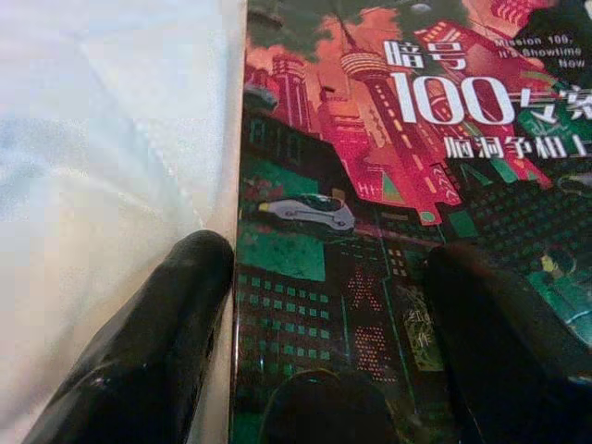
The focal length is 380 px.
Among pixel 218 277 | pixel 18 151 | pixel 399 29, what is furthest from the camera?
pixel 399 29

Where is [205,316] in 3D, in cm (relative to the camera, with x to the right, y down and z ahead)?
(-1.9, 1.9, 7.5)

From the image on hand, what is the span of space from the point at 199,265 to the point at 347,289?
38 millimetres

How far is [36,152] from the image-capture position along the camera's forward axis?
0.351 feet

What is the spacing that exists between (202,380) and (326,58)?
0.112 meters

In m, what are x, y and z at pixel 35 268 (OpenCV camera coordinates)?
(-0.064, 0.011, 0.090)

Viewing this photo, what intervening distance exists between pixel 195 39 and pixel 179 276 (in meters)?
0.099

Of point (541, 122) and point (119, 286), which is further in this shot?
point (541, 122)

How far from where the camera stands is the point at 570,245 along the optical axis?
10.4 centimetres

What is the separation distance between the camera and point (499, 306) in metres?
0.067

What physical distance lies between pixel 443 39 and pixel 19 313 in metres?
0.160

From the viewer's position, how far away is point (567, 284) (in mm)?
99

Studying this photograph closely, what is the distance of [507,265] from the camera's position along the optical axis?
0.103 meters

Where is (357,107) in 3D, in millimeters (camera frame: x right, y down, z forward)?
(20, -38, 125)

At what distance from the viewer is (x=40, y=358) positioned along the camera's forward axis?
0.264 feet

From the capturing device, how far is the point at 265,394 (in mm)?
81

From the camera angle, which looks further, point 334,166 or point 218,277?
point 334,166

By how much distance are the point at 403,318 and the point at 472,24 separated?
122 mm

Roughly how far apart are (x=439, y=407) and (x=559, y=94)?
0.115 meters

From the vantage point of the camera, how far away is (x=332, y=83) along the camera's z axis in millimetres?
129

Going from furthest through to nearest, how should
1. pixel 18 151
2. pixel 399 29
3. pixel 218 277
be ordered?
1. pixel 399 29
2. pixel 18 151
3. pixel 218 277

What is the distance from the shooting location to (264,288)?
9.3 centimetres

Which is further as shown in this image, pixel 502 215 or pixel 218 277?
pixel 502 215
